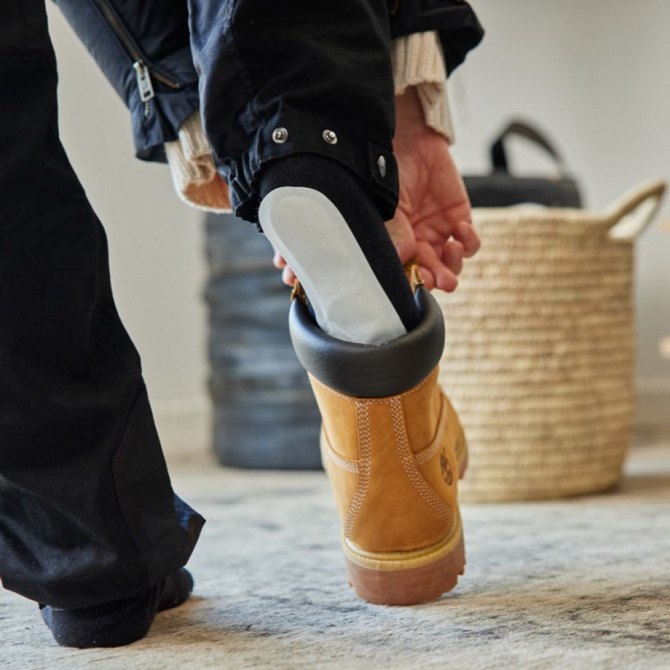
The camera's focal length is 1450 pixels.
* **lens-to-woven straw basket located at 545,350 distance:** 1.50 m
* **lens-to-point at 475,391 distance:** 1.51 m
* **lens-to-tan leather boot located at 388,455 distance:** 1.02 m
